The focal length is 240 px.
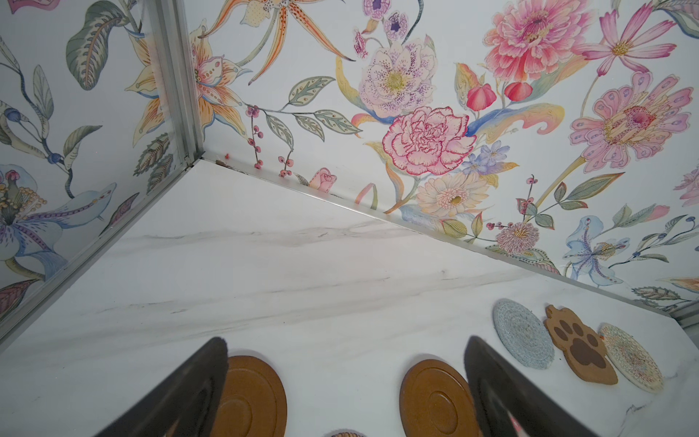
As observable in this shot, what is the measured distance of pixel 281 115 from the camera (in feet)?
1.499

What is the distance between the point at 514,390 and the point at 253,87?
0.490 metres

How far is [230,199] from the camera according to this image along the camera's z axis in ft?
1.431

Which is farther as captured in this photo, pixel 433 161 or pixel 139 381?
pixel 433 161

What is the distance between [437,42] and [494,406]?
410mm

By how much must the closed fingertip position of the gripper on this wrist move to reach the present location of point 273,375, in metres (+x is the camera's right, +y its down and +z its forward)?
(-0.081, 0.121, 0.182)

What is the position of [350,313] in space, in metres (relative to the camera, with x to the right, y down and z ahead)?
(0.007, 0.138, 0.361)

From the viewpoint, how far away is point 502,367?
7.5 cm

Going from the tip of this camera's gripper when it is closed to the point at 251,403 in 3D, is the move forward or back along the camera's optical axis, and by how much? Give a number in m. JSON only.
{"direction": "forward", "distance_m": 0.163}

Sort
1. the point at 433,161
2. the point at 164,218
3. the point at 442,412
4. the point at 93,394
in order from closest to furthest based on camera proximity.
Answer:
the point at 93,394 < the point at 442,412 < the point at 164,218 < the point at 433,161

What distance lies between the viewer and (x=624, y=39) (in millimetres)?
325

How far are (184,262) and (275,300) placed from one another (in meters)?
0.136

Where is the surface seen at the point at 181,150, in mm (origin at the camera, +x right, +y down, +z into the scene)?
(-331, -116, 494)

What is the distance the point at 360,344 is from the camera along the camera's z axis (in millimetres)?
335

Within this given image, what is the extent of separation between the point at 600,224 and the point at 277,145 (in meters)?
0.683

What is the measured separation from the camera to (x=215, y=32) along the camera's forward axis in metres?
0.386

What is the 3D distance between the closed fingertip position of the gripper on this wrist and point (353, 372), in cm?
25.7

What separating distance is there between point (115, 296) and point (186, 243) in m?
0.095

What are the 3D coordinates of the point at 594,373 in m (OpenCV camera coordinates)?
(0.409, 0.248, 0.402)

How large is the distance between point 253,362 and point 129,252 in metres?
0.221

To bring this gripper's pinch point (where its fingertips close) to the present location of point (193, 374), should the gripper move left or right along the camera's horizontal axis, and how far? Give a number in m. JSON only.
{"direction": "left", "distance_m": 0.046}

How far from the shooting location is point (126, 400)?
0.782 feet

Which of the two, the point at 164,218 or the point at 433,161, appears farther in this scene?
the point at 433,161

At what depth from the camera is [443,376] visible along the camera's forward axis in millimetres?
329

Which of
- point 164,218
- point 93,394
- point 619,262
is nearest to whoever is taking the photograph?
point 93,394

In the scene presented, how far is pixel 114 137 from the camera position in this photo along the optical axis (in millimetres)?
359

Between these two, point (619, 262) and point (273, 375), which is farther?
point (619, 262)
